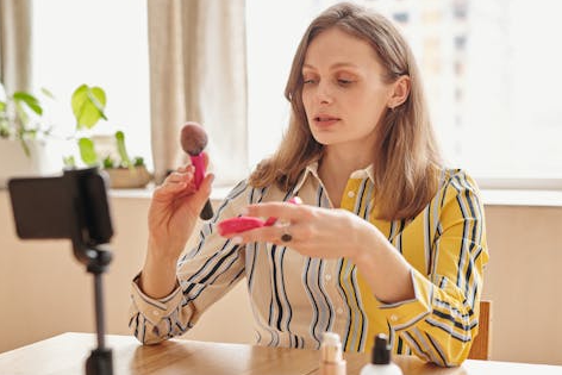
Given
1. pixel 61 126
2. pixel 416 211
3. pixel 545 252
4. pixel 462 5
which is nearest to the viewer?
pixel 416 211

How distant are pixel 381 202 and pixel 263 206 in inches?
24.2

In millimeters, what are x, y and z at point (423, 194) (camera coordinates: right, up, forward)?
(273, -14, 1776)

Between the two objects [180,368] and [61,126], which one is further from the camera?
[61,126]

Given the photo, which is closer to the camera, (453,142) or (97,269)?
(97,269)

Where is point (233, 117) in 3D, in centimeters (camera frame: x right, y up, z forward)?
(-16, 24, 315)

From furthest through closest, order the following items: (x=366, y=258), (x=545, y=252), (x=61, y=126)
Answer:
(x=61, y=126) > (x=545, y=252) > (x=366, y=258)

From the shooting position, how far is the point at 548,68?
290 cm

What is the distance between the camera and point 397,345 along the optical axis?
69.2 inches

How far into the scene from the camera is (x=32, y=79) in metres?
3.65

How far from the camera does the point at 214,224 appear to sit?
1889mm

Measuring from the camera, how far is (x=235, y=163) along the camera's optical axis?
3181 mm

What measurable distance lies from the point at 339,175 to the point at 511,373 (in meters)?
0.63

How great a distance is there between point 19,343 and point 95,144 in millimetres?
768

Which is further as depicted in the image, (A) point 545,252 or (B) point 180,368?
(A) point 545,252

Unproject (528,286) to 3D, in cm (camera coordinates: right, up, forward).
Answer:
(67, -27, 251)

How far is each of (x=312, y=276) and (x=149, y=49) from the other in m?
1.67

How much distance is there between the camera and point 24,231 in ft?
3.20

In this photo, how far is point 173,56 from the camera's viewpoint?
3.22 m

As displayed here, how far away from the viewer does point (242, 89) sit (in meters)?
3.14

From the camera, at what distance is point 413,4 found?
10.0 ft

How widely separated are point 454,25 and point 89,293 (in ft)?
4.91

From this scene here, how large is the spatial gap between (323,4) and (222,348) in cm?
184
